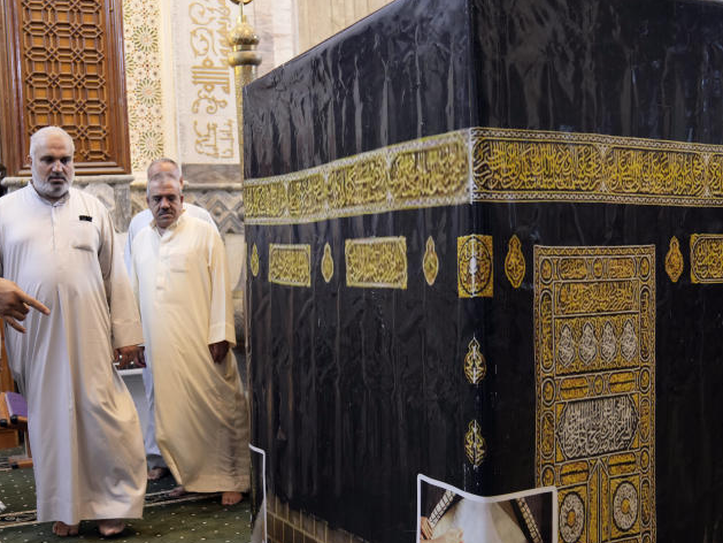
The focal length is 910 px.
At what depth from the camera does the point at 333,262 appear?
227 cm

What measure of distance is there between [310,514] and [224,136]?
385 centimetres

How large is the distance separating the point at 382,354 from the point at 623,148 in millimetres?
685

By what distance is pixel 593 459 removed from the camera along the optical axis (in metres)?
1.92

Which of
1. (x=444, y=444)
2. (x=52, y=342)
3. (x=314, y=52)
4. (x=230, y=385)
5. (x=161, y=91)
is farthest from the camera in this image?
(x=161, y=91)

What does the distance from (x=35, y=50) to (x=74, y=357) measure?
2837mm

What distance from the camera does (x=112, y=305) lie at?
342 centimetres

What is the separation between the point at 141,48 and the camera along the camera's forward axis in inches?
224

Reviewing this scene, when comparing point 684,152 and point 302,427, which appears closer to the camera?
point 684,152

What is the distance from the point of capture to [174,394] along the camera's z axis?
12.2 feet

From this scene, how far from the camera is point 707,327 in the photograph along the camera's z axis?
2109 mm

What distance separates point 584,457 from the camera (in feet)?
6.25

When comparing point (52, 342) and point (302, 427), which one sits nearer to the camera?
point (302, 427)

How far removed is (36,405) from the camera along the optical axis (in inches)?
127

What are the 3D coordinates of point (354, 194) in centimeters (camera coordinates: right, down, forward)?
(-2, -18, 216)

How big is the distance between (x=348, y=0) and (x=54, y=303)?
15.1 feet

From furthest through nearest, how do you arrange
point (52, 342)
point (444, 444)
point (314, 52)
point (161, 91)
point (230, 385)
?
1. point (161, 91)
2. point (230, 385)
3. point (52, 342)
4. point (314, 52)
5. point (444, 444)

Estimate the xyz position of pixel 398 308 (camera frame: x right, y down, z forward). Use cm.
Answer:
(8, 8, 202)

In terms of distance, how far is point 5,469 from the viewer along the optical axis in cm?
427

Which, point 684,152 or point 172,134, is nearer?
point 684,152

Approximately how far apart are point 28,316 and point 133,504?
2.57ft

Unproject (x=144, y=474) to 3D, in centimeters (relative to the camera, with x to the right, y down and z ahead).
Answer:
(-80, 75, 330)

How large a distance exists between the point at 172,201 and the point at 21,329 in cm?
165
